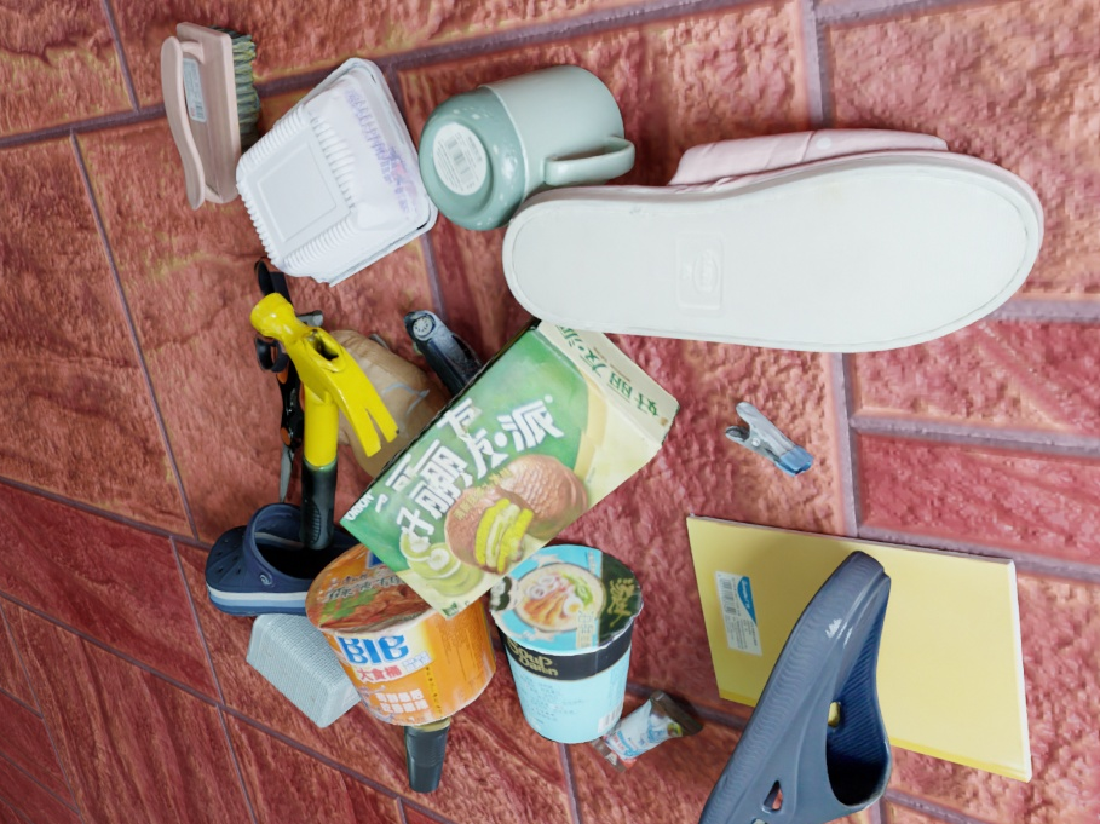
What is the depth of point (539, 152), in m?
0.62
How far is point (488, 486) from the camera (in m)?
0.74
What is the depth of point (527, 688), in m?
0.91
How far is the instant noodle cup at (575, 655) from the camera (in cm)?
83.3
